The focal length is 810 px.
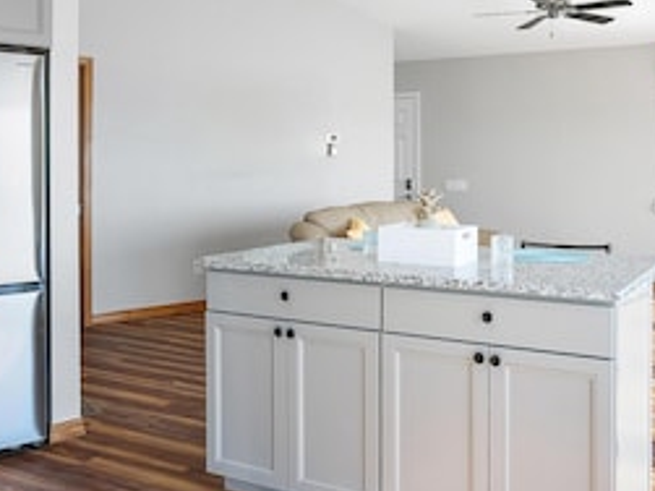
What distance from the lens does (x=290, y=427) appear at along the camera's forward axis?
291 cm

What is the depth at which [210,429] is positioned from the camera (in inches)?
124

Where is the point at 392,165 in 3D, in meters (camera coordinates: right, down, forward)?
(0.76, -0.92, 9.02)

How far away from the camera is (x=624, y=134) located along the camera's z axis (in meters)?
8.11

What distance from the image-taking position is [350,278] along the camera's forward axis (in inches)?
105

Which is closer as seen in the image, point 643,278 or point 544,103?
point 643,278

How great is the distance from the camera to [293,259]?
3.03 meters

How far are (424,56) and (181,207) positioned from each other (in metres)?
3.98

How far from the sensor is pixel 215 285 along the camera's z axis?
3.07 metres

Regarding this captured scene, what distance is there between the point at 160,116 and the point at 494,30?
3518 millimetres

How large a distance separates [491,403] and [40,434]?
7.43 ft

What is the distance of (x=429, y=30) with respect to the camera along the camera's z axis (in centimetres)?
826

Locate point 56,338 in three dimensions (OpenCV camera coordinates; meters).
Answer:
(-1.25, 0.42, 3.89)

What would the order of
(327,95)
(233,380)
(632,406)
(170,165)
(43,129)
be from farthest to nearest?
(327,95)
(170,165)
(43,129)
(233,380)
(632,406)

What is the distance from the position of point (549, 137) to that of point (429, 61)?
178cm

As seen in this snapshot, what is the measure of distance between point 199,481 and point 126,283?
3326 mm

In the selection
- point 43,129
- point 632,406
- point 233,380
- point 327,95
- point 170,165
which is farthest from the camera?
point 327,95

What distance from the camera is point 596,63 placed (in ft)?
26.8

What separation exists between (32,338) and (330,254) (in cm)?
157

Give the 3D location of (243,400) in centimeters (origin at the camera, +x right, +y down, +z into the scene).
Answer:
(-30, 56, 304)

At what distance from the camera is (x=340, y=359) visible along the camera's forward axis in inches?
109

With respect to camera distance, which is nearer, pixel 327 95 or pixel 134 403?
pixel 134 403

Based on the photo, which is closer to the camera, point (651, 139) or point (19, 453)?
point (19, 453)
